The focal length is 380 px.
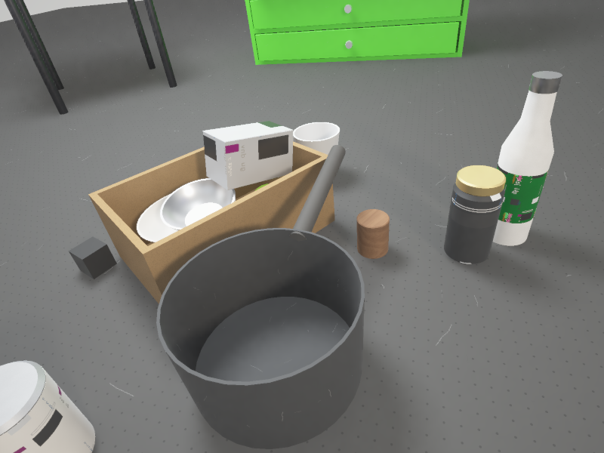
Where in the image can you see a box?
[248, 153]

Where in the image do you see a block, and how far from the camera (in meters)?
[93,257], 0.578 meters

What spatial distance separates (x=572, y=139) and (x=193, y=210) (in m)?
0.77

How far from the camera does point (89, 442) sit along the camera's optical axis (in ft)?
1.22

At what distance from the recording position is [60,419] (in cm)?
33.4

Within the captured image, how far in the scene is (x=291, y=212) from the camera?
1.859 ft

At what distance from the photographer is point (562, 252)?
53.2 cm

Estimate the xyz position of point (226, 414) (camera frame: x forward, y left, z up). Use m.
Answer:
(0.332, 0.065, -0.164)

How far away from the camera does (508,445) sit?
0.34 m

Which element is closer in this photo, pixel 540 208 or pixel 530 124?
pixel 530 124

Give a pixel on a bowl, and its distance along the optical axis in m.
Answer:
[194, 202], 0.599 m

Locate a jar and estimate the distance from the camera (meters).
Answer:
(474,214), 0.477 meters

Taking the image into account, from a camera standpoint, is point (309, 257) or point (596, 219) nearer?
point (309, 257)

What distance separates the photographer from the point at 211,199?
599 millimetres

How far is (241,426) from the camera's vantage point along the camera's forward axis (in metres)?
0.34

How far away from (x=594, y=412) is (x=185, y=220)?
1.749 ft

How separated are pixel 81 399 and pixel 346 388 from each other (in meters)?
0.30

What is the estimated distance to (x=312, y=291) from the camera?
1.615ft

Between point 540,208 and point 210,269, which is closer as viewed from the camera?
point 210,269

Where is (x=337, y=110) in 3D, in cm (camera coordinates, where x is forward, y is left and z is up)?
(105.9, -9.7, 32.1)

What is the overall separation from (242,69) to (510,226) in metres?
1.28
